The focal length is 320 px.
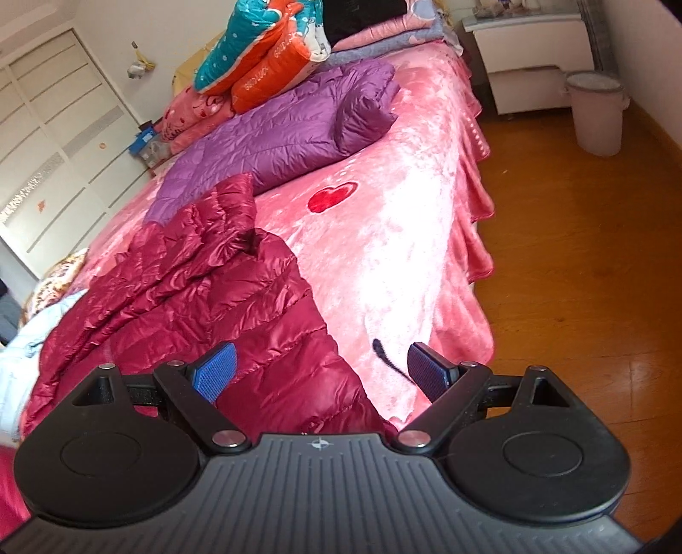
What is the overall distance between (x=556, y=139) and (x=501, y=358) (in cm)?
91.5

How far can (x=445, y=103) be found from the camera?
0.55 m

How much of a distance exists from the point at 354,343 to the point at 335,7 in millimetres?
1321

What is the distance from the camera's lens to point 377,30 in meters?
0.91

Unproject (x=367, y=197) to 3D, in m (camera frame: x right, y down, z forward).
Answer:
(0.037, -0.080, 0.326)

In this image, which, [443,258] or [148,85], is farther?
[148,85]

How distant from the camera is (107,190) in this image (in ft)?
6.67

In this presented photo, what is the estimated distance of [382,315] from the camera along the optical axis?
0.834 feet

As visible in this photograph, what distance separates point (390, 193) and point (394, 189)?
1.0 cm

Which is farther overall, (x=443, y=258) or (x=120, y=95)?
(x=120, y=95)

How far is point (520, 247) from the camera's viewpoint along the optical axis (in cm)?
71.1

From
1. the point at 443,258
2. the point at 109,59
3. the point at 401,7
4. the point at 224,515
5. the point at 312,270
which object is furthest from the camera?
the point at 109,59

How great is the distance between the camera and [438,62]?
2.347ft

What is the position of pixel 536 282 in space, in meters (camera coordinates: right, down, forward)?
(0.480, 0.021, 0.627)

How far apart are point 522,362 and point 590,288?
0.823ft

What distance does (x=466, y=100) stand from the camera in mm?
750

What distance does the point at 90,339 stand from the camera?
304mm

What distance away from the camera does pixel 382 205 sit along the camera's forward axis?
31.9cm

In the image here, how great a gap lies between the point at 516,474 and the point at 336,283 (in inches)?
8.80

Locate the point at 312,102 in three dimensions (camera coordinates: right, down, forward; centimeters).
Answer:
(-3.2, -27.1, 44.4)

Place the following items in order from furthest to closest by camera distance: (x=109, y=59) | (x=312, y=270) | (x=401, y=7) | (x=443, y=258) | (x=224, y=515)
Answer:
(x=109, y=59) > (x=401, y=7) > (x=443, y=258) > (x=312, y=270) > (x=224, y=515)

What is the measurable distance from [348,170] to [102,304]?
354 mm
